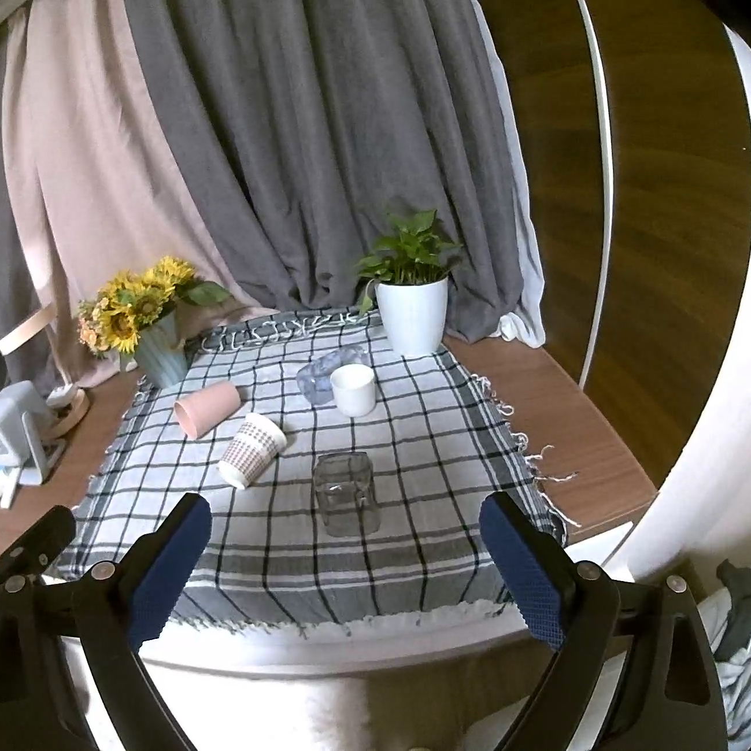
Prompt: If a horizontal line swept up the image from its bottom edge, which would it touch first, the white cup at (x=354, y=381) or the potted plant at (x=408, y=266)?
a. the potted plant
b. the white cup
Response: b

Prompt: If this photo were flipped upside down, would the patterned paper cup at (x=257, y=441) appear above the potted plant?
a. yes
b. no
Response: a

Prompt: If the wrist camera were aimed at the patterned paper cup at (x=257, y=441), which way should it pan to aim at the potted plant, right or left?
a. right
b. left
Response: a

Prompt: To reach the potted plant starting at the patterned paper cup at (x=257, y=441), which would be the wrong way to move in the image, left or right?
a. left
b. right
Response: a

